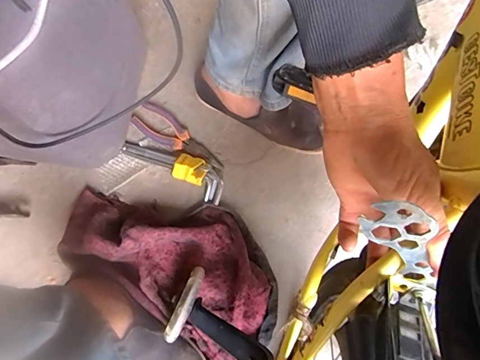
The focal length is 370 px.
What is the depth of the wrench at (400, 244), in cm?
25.5
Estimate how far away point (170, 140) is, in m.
0.644
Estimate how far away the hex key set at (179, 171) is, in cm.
64.3
